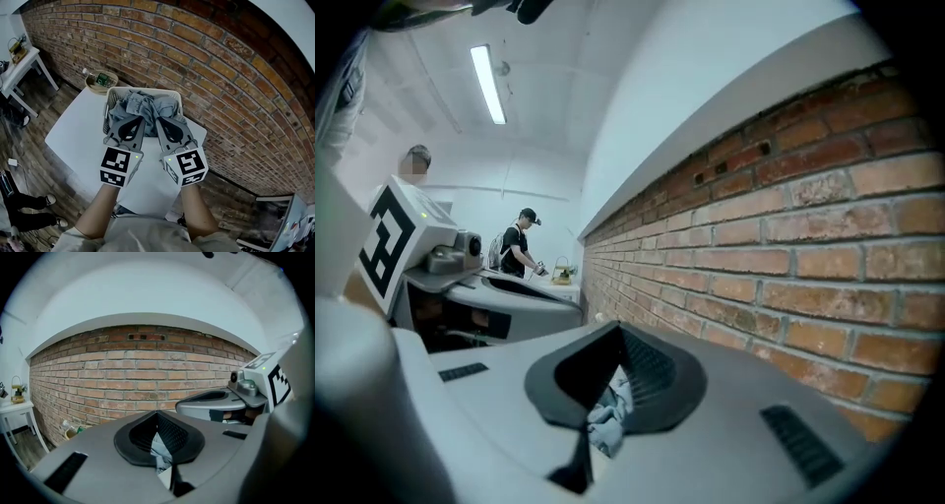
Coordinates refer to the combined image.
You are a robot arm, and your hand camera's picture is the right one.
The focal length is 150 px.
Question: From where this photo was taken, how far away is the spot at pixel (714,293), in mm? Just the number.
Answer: 312

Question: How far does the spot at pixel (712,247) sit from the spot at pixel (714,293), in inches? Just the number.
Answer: 4.4

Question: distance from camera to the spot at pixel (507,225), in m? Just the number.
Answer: 2.136

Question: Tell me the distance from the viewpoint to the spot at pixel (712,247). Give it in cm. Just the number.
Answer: 33.4

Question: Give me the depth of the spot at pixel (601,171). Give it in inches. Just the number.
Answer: 41.0

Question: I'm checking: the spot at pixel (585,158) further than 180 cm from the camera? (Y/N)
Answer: Y

